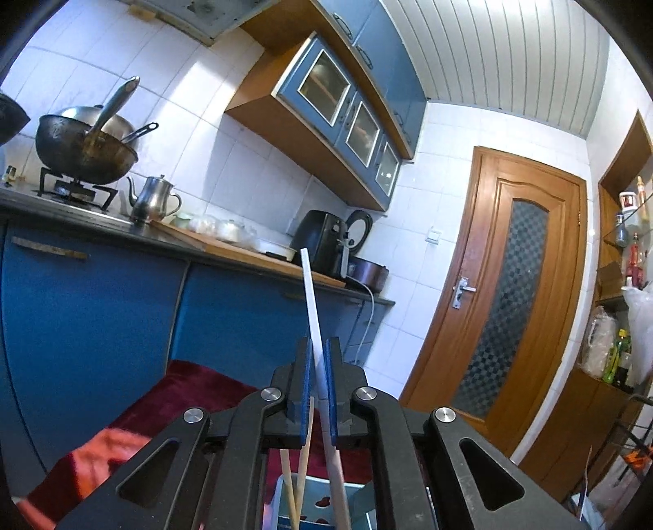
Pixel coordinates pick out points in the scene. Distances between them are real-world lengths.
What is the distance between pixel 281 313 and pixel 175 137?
0.747m

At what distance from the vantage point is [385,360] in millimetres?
1438

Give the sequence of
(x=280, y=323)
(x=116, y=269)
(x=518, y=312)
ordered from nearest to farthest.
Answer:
(x=116, y=269)
(x=280, y=323)
(x=518, y=312)

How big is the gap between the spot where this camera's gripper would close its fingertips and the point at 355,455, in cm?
28.4

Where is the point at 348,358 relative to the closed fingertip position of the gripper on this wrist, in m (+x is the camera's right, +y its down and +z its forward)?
(0.139, 0.368, 1.100)

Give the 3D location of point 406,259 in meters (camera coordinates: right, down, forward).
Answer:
(0.519, -0.122, 1.471)

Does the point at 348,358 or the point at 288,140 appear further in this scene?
the point at 348,358

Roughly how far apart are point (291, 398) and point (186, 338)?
1.597ft

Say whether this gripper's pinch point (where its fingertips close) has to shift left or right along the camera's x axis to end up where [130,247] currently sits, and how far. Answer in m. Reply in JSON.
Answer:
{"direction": "left", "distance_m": 0.314}

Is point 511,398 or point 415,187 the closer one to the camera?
point 511,398

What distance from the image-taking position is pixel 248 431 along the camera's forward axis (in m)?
0.062

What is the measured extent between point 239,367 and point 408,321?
1.072 metres

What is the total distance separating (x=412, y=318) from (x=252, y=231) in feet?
3.302

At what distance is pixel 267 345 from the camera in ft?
2.268

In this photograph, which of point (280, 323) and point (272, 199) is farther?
point (272, 199)

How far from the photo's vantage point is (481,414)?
106.8 cm

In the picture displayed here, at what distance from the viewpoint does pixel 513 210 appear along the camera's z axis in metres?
1.130

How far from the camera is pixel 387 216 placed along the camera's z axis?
5.144 feet

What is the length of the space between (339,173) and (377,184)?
279 millimetres

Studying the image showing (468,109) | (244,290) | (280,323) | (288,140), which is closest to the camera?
(244,290)

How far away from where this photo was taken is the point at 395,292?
4.845ft

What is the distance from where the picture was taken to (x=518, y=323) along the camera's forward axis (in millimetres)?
1057

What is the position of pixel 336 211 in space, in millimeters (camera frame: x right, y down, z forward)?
(105, -444, 1622)

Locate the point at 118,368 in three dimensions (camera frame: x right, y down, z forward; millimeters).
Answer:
(-391, 173, 346)

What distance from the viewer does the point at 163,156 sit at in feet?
2.282

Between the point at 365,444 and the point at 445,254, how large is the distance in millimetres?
1476

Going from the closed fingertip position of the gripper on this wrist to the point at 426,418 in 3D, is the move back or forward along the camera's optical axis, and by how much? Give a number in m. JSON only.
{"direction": "back", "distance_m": 0.060}
